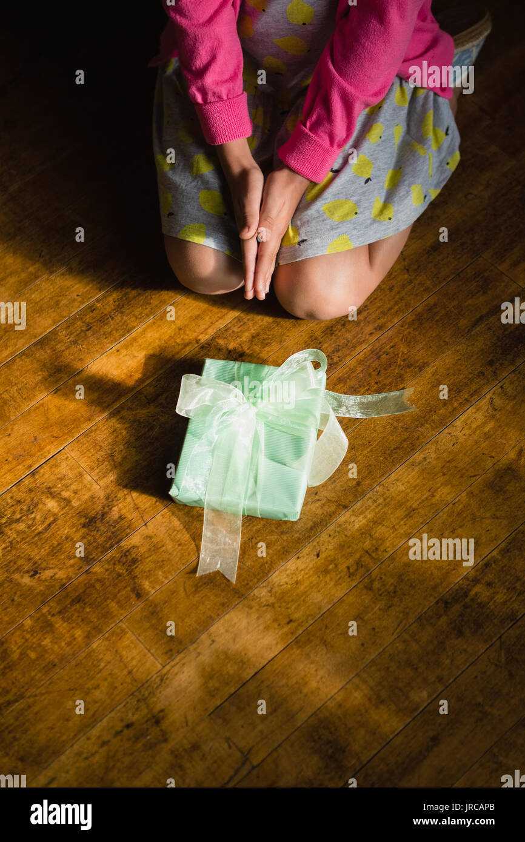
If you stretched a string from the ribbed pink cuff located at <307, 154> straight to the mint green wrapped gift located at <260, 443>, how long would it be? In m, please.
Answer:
0.33
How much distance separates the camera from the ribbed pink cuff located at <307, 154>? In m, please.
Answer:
1.19
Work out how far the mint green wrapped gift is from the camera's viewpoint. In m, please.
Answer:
1.21
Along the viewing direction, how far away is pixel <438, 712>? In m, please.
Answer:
1.17
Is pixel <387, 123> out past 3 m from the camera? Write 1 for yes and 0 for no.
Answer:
0
